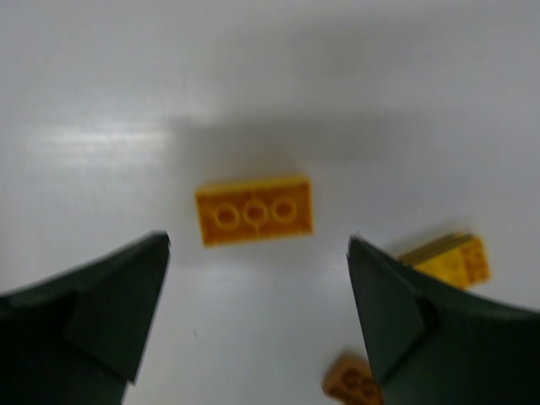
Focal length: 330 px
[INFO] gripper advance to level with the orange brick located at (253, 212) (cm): 3.3
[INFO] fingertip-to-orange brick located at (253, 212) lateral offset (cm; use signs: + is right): -0.3
